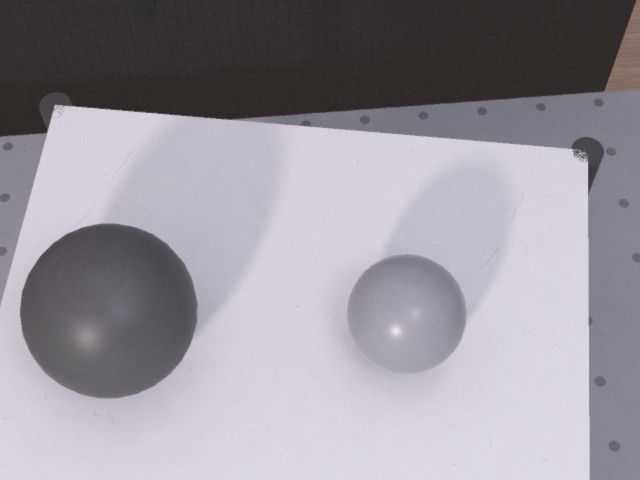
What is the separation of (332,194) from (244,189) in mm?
33

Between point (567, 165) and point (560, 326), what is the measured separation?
6.7 cm

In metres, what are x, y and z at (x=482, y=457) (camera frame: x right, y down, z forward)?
(0.054, 0.072, 0.373)

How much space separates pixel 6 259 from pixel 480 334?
49.5 centimetres

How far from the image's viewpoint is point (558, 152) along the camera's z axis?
1.411ft

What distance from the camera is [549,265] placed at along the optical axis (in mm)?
407

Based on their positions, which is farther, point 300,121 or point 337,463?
point 300,121

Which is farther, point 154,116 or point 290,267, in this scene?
point 154,116

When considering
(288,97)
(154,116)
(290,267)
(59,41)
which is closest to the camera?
(290,267)

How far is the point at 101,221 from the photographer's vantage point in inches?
16.43

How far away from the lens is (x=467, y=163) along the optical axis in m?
0.428

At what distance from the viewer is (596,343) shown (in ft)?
2.519

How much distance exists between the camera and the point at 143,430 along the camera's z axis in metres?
0.378

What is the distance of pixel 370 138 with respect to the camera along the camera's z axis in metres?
0.434

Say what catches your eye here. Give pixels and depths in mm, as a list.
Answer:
- ball (108, 311): 340 mm

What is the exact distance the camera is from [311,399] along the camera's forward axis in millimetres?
383

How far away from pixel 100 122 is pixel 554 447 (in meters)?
0.209

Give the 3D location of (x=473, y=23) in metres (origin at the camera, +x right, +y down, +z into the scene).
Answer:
(0.131, -0.184, 0.963)
